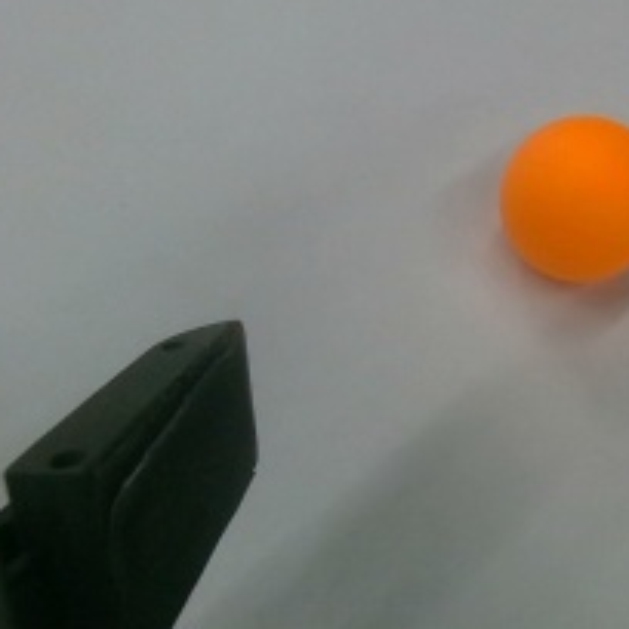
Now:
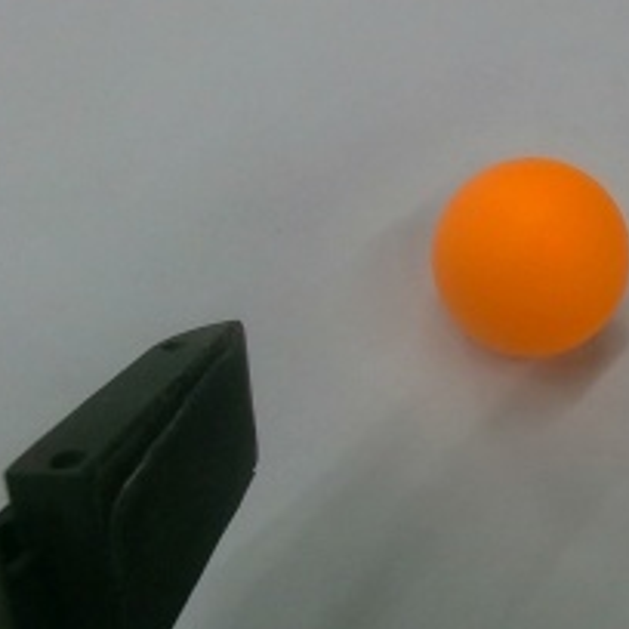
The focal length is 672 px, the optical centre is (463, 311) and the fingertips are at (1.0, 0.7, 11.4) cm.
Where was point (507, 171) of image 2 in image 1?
[566, 125]
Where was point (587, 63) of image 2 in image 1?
[622, 53]
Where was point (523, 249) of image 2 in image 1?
[580, 186]
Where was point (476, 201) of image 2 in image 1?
[540, 149]
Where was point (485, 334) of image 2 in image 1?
[542, 260]
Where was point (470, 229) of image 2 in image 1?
[535, 171]
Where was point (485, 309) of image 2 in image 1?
[543, 240]
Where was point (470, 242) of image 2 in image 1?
[535, 181]
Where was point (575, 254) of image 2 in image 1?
[622, 191]
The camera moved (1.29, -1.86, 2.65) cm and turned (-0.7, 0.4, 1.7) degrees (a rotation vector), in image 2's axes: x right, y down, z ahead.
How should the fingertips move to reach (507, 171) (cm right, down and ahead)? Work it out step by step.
Match in image 1: (566, 125)
Lens distortion: small
Corrected for the turn = (566, 125) rotated by (0.7, -0.4, -1.7) degrees = (556, 113)
Shift in y = 113 - 171 = -58 px
Pixels from centre = 113 - 311 = -198 px
Depth = (focal length × move down - pixels from centre × move ahead) / shift = (672 × (-1.86) - (-198) × 2.65) / (-58) = (-1249.92 - (-524.7)) / (-58) = -725.22 / (-58) = 12.5 cm
Right of the camera = (x - centre x) × depth / focal length = (507 - 463) × 12.5 / 672 = 0.8 cm
Down from the camera = (y - centre y) × depth / focal length = (171 - 311) × 12.5 / 672 = -2.6 cm
Offset = (right, down, depth) - fingertips = (0.8, -2.6, 12.5) - (1.0, 0.7, 11.4) = (-0.2, -3.3, 1.1) cm
Would the fingertips close on that exact spot? no
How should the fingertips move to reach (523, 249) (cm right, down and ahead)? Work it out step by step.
Match in image 1: (580, 186)
Lens distortion: small
Corrected for the turn = (580, 186) rotated by (0.7, -0.4, -1.7) degrees = (572, 174)
Shift in y = 174 - 249 = -75 px
Pixels from centre = 174 - 311 = -137 px
Depth = (focal length × move down - pixels from centre × move ahead) / shift = (672 × (-1.86) - (-137) × 2.65) / (-75) = (-1249.92 - (-363.05)) / (-75) = -886.87 / (-75) = 11.8 cm
Right of the camera = (x - centre x) × depth / focal length = (523 - 463) × 11.8 / 672 = 1.1 cm
Down from the camera = (y - centre y) × depth / focal length = (249 - 311) × 11.8 / 672 = -1.1 cm
Offset = (right, down, depth) - fingertips = (1.1, -1.1, 11.8) - (1.0, 0.7, 11.4) = (0.1, -1.8, 0.4) cm
Would the fingertips close on that exact spot? maybe
